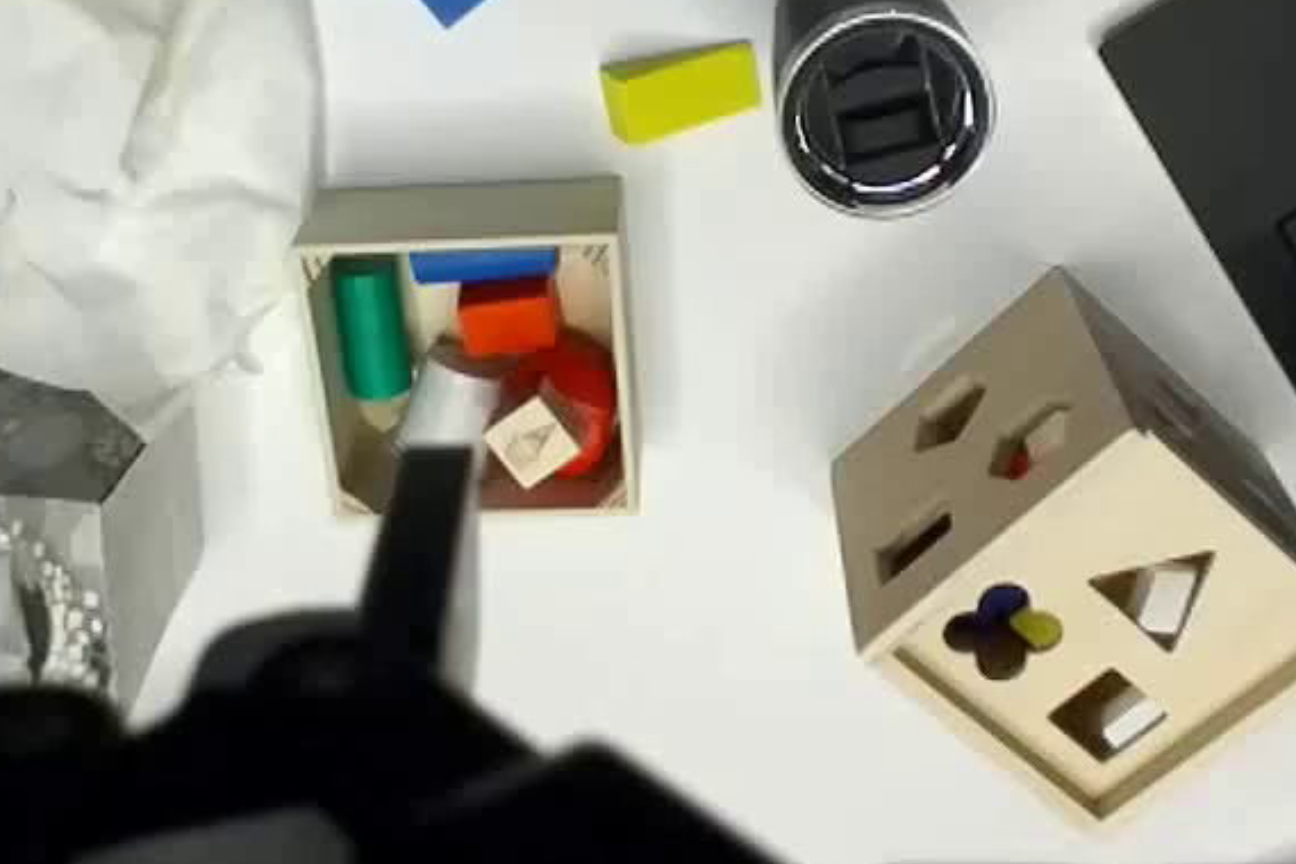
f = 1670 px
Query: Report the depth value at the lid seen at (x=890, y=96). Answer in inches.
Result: Roughly 21.8 in.
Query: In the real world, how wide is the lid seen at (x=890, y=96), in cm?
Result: Roughly 6.8 cm.
